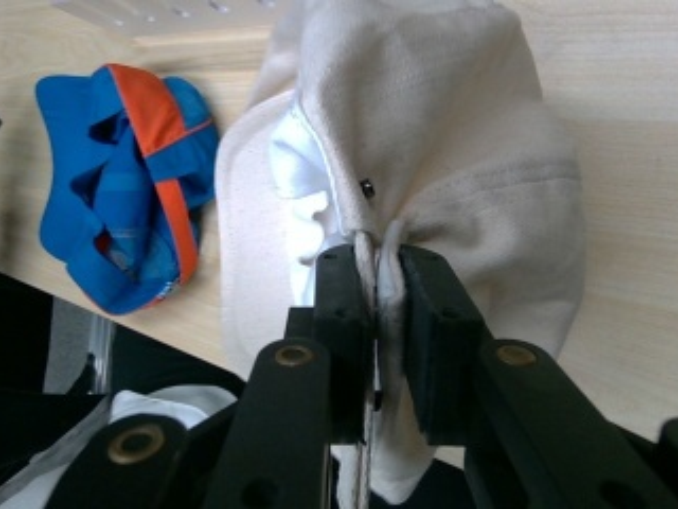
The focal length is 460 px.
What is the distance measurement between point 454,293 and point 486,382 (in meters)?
0.02

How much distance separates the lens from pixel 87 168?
0.41m

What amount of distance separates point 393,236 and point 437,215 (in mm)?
20

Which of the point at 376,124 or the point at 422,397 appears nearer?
the point at 422,397

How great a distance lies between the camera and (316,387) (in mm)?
64

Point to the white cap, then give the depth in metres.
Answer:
[439, 138], 0.123 metres

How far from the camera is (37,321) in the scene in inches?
60.20

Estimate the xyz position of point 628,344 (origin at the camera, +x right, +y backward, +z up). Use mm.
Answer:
(133, -211, -41)

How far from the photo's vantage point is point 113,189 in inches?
13.70

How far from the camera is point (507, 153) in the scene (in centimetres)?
12.8

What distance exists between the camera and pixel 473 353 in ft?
0.25

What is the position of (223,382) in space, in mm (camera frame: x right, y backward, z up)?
(-115, -458, -128)

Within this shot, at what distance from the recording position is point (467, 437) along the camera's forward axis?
0.08 metres

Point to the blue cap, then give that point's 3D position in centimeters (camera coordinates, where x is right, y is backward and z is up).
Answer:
[128,174], at (-15.7, -34.2, 5.9)

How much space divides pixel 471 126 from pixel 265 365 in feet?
0.31

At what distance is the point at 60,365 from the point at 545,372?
1.82m

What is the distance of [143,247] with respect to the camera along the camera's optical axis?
1.236 ft

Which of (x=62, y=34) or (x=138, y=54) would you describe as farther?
(x=62, y=34)

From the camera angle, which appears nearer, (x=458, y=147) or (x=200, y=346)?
(x=458, y=147)
